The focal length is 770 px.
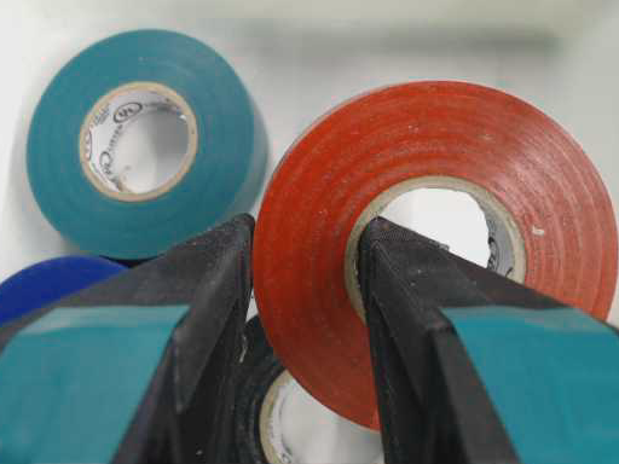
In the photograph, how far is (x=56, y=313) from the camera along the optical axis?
0.097 metres

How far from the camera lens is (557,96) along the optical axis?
23.1 centimetres

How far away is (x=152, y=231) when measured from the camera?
0.205 meters

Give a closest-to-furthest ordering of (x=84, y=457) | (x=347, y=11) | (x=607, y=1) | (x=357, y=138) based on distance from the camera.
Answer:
(x=84, y=457)
(x=357, y=138)
(x=607, y=1)
(x=347, y=11)

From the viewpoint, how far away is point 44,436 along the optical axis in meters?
0.070

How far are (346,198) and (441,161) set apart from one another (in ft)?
0.062

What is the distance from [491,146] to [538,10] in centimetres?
10.0

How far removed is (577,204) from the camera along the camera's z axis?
0.142 meters

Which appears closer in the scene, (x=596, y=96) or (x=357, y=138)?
(x=357, y=138)

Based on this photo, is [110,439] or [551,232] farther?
[551,232]

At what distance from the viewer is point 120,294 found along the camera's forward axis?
10.9cm

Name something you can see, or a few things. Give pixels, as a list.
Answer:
- orange-red roll (438, 225)

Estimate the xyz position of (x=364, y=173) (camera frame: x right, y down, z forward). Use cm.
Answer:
(1.0, -1.1, 14.2)

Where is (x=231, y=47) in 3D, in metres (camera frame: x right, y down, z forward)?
(-0.025, -0.059, 0.244)

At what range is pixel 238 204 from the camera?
0.685 ft

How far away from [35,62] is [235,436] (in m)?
0.138

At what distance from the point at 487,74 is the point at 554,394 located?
175mm

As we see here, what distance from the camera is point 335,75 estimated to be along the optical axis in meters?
0.241
